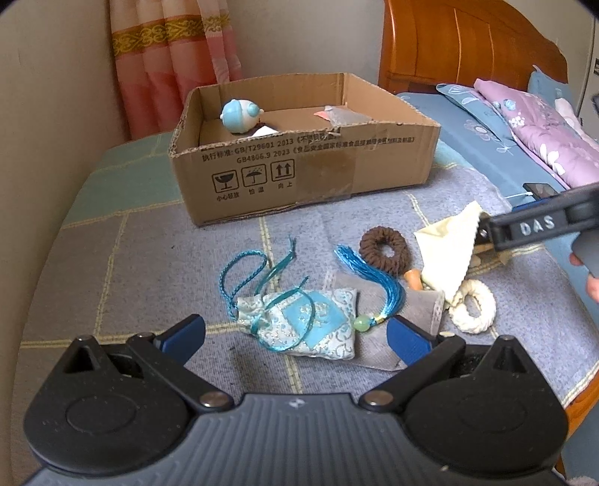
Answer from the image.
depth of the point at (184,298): 19.5 cm.
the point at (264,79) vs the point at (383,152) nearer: The point at (383,152).
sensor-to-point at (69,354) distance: 6.6 cm.
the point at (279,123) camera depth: 37.1 cm.
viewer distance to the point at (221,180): 21.6 cm.
